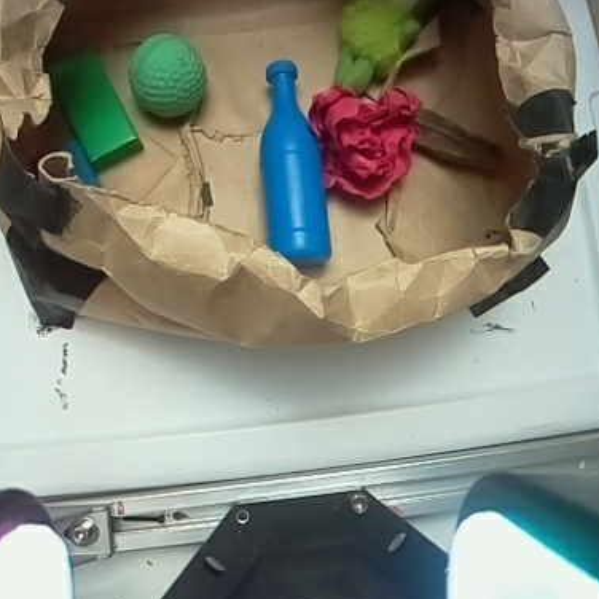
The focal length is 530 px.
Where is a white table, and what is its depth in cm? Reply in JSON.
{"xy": [282, 400], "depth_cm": 28.2}
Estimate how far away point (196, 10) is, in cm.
29.7
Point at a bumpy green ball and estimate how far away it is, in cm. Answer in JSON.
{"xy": [168, 75], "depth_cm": 26.8}
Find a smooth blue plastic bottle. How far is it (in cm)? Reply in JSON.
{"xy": [293, 166], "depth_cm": 26.7}
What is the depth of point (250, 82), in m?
0.298
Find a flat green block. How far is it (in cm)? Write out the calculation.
Location: (94, 105)
Edge pixels: (68, 57), (119, 162)
Apparent size = sqrt((119 - 68)^2 + (162 - 57)^2) = 117 px
True size ≈ 6.7 cm
Depth = focal length * true size / apparent size = 530 * 6.7 / 117 = 30.4 cm
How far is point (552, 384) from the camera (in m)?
0.282
